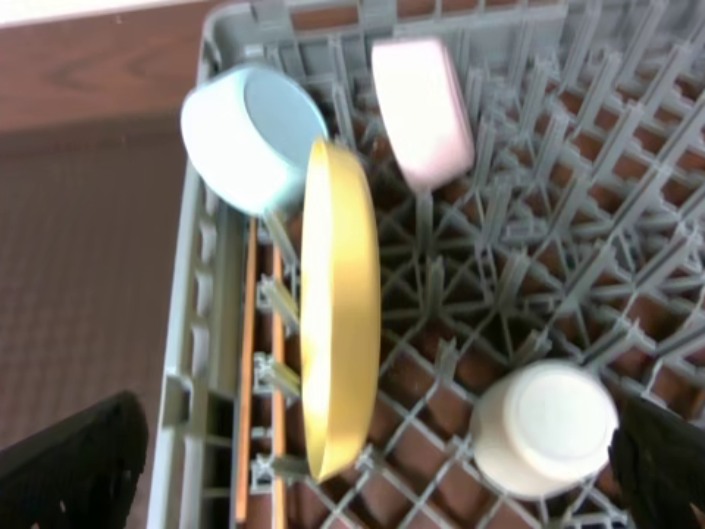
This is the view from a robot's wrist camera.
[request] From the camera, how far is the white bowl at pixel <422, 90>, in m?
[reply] roughly 0.320 m
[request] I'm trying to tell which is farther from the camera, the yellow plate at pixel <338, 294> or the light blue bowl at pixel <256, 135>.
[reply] the light blue bowl
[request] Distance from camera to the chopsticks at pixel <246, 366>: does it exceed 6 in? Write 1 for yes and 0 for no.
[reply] 1
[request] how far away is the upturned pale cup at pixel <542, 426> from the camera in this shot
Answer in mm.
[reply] roughly 238 mm
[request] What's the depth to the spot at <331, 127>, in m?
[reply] roughly 0.461 m
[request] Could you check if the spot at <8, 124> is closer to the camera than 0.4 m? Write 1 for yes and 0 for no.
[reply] 0
